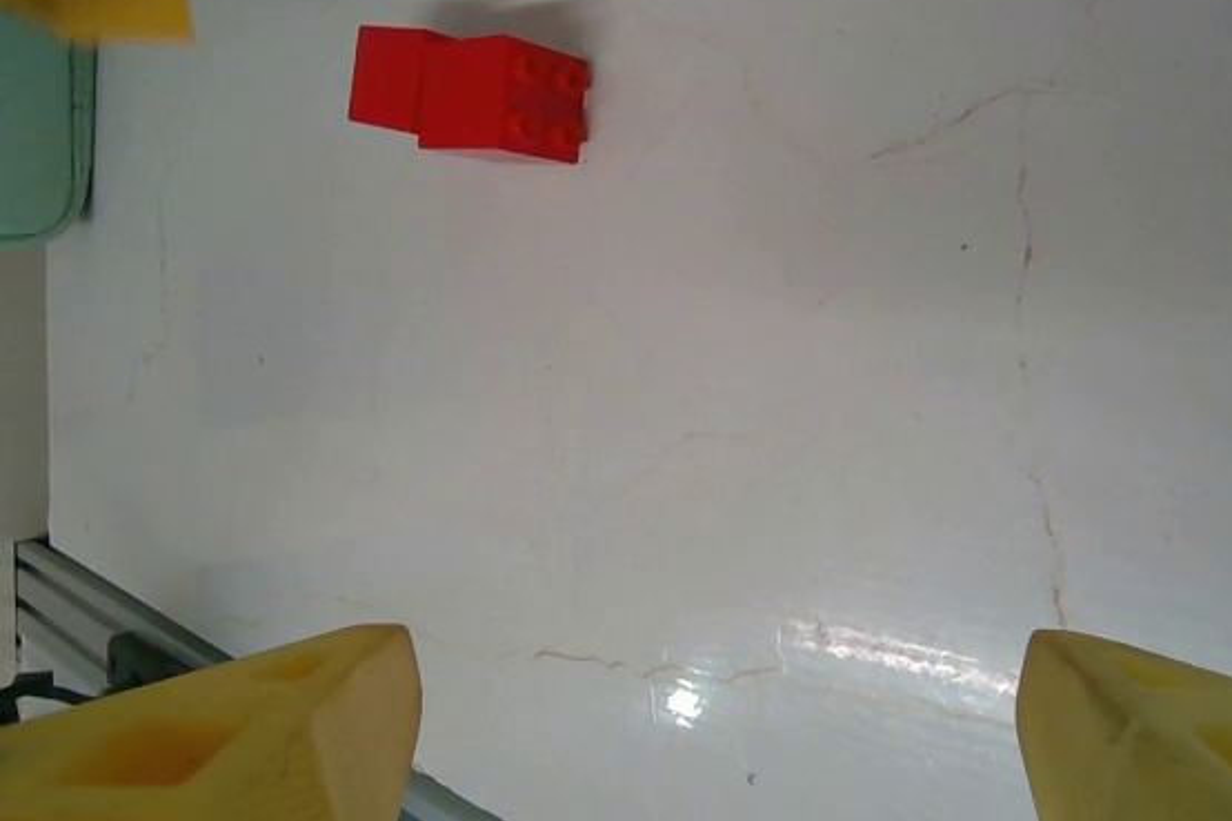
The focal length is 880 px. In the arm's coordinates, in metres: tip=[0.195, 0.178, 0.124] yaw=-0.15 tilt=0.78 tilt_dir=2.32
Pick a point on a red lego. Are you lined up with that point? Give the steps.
Red lego: pixel (492, 92)
Going straight down, the gripper lands at: (1047, 514)
Error right in the picture ≈ -0.141 m
Error up in the picture ≈ 0.106 m
Picture right, in the arm's axes = (cos(yaw), sin(yaw)) = (cos(-0.15), sin(-0.15)) = (0.989, -0.149)
Picture up, in the arm's axes = (-sin(yaw), cos(yaw)) = (0.149, 0.989)
Move = error right * picture right + error up * picture up = -0.141 * (0.989, -0.149) + 0.106 * (0.149, 0.989) = (-0.124, 0.126) m
New position = tip + move = (0.195, 0.178) + (-0.124, 0.126) = (0.071, 0.304) m
Distance to move = sqrt((-0.124)^2 + 0.126^2) = 0.177 m
Lined up (within 0.02 m)? 0.177 >= 0.02, so no
